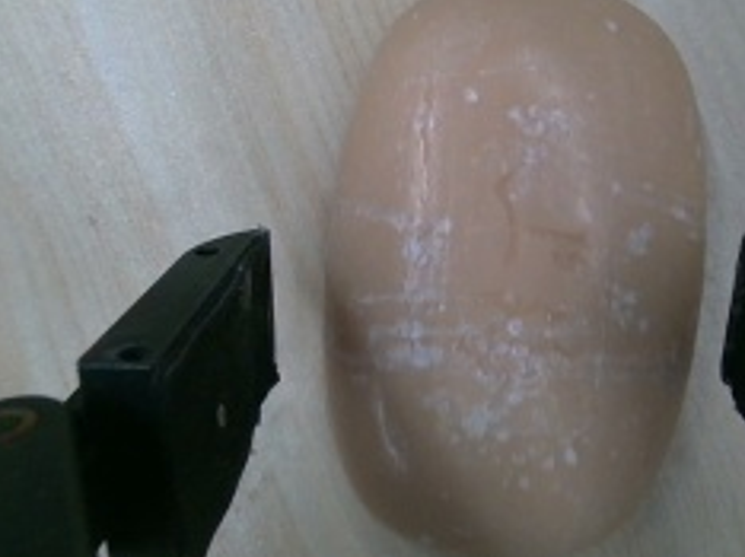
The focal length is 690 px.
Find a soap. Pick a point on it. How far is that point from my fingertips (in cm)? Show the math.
Where the fingertips would meet: pixel (486, 262), depth ≈ 11.2 cm
Soap: pixel (514, 227), depth ≈ 9.9 cm
Forward = object depth - fingertip depth = 9.9 - 11.2 = -1.3 cm
Right of the fingertips ≈ 0.3 cm
Down from the fingertips ≈ -0.6 cm
Straight-line distance = √(forward² + right² + down²) = √((-1.3)² + 0.3² + (-0.6)²) = 1.5 cm
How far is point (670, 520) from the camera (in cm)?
12.9
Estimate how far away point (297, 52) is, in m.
0.124
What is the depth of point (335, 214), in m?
0.107
